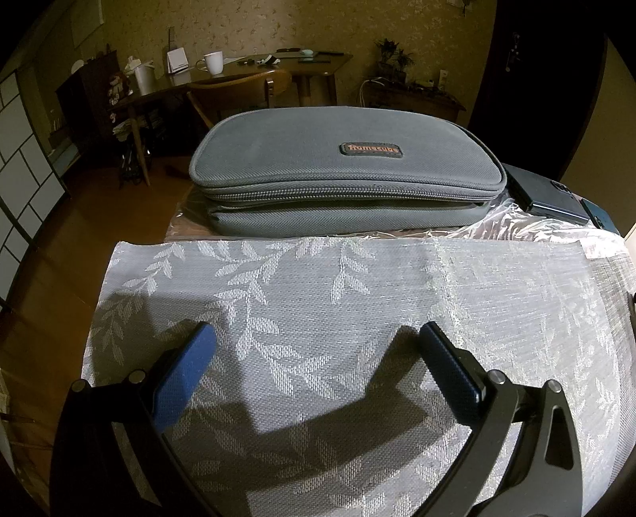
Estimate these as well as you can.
What's the distance to point (154, 166) from the camera position? Give it in centimetres. Roughly is fine. Digits only.
162
From where this photo was taken, how far away is point (348, 466)? Give it in centimetres. Roughly is fine. Digits only.
8
Work out how far point (394, 367) is from the camera's viewpoint. Give it in centimetres. Roughly is fine. Digits only.
11
Estimate, in the real 3D scene, the distance from point (154, 166) to point (348, 466). Give it in centimetres. Roughly is fine. Digits only.
225
